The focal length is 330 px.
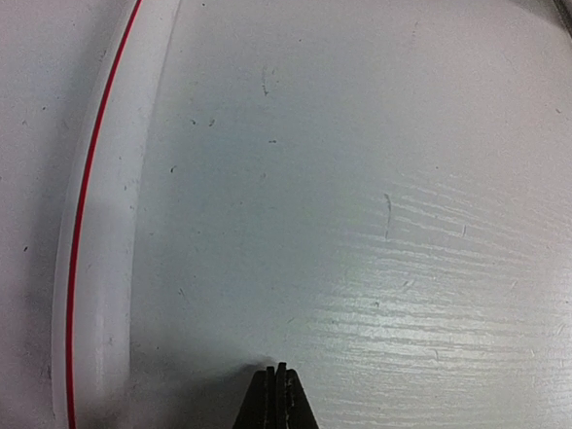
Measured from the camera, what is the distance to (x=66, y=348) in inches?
3.50

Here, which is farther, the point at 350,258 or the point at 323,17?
the point at 323,17

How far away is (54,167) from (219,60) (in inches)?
3.39

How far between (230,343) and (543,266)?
0.129m

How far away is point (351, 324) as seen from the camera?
10.3 centimetres

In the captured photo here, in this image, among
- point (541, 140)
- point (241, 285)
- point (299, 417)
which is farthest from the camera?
point (541, 140)

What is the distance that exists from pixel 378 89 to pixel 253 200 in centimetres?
7.3

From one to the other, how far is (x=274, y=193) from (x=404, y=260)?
0.051 meters

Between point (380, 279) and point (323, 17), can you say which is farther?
point (323, 17)

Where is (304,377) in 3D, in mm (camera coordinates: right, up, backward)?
(6, -52, -97)

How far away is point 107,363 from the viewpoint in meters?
0.090

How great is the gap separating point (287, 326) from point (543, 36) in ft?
0.814

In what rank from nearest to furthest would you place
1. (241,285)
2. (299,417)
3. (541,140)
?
(299,417), (241,285), (541,140)

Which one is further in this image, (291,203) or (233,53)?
(233,53)

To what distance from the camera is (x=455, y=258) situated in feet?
0.363

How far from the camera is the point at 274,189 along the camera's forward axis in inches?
4.57

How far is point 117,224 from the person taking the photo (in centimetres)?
10.7

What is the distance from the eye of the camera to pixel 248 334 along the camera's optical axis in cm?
10.1

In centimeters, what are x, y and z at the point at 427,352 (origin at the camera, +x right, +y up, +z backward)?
(4.9, -4.7, -10.0)

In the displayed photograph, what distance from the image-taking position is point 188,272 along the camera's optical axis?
0.106 meters

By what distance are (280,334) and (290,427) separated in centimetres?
4.0

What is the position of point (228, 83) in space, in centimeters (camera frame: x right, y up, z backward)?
(-2.4, 5.5, -13.0)

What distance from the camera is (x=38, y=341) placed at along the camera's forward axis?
95 millimetres
